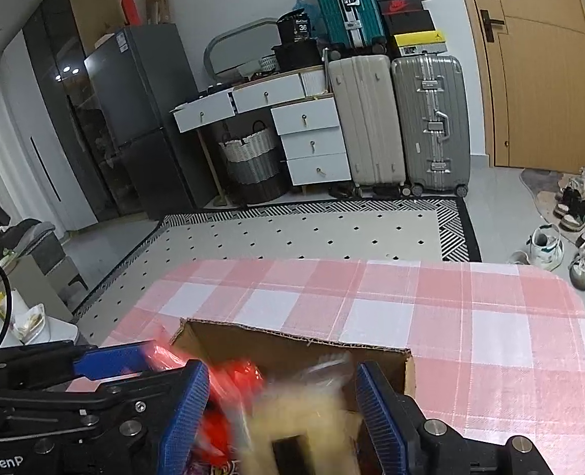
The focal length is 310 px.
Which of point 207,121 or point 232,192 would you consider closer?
point 207,121

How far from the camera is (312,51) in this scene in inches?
65.84

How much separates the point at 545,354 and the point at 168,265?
188.2 cm

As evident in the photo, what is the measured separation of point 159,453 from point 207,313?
17.21 inches

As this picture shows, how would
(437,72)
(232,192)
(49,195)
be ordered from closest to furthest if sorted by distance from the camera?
1. (437,72)
2. (232,192)
3. (49,195)

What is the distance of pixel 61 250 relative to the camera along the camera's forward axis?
168.9 cm

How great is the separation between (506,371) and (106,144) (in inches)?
114.63

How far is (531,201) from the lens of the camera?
1.492 metres

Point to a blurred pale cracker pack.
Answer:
(308, 447)

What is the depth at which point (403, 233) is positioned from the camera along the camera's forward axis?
59.62 inches

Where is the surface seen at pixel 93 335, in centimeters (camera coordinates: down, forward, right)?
(49.7, 140.9, -110.3)

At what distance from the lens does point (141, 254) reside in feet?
6.809

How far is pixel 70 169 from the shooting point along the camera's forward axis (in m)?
2.540

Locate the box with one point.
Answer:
(400,371)

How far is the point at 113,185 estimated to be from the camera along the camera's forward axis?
2.546 meters

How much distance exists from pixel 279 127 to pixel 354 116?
1.561ft

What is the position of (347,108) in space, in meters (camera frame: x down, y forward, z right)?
(-0.767, 1.716, 0.324)

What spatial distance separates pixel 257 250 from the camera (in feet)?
5.583

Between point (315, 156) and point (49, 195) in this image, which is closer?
point (315, 156)
